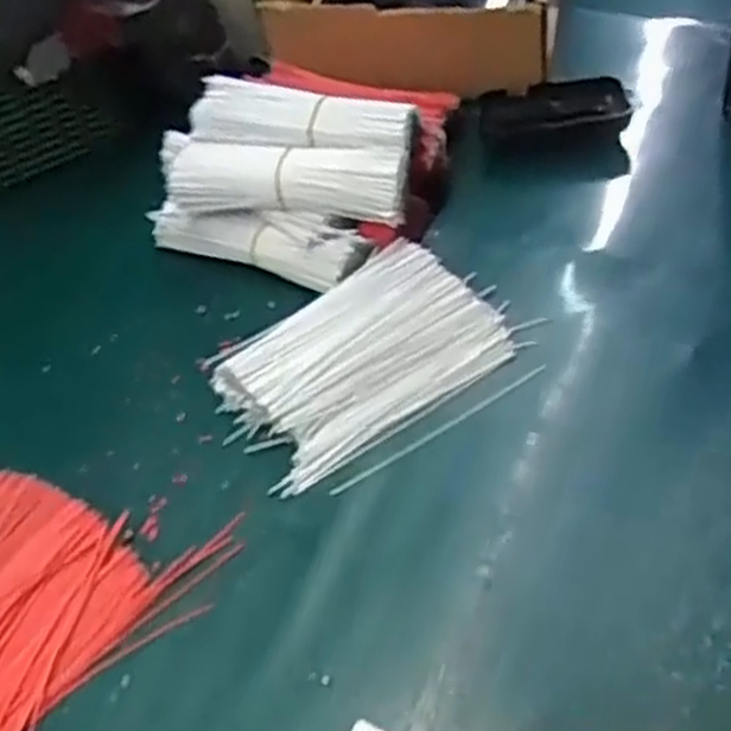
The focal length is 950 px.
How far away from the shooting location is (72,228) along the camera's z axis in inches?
27.11

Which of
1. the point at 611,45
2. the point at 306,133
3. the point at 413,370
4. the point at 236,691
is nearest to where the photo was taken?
the point at 236,691

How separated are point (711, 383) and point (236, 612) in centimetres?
28.2

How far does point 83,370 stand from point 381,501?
8.65 inches

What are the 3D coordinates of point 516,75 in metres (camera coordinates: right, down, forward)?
(0.115, -0.220, 0.710)

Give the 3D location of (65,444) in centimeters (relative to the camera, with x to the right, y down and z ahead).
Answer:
(-16.9, 4.5, 55.7)

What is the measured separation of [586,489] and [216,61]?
467 millimetres

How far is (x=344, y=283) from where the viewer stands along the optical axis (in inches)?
22.91

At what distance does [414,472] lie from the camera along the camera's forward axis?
50.3cm

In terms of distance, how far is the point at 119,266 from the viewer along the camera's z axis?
0.66 m

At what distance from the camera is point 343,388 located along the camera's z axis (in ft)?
1.75

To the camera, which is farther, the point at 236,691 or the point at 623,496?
the point at 623,496

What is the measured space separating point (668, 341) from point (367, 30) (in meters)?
0.33

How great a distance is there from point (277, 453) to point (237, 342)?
92mm

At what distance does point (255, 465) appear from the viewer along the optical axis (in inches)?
20.44

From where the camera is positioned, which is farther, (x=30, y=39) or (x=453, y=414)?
(x=30, y=39)

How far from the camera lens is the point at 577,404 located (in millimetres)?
521

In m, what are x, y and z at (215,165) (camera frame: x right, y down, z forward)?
(-0.095, -0.128, 0.619)

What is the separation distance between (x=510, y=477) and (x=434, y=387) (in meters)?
0.07

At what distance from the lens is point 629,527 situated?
46.9 cm

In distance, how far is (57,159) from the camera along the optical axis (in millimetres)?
729

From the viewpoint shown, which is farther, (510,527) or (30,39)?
(30,39)

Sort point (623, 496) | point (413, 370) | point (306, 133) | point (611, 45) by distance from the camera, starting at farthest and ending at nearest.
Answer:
point (611, 45)
point (306, 133)
point (413, 370)
point (623, 496)
